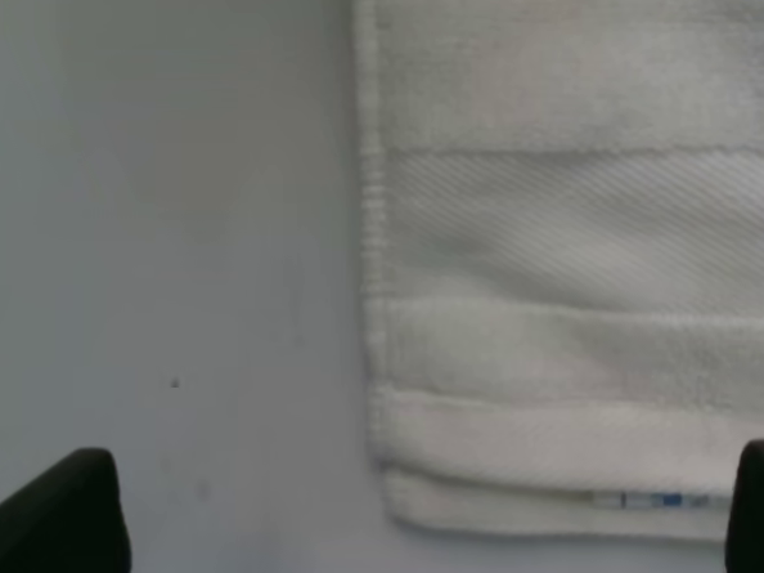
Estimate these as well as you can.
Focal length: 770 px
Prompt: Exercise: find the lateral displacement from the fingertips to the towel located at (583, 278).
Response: Maybe 3.0 centimetres right.

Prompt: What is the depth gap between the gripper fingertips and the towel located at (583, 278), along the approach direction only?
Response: About 3.6 centimetres along the axis.

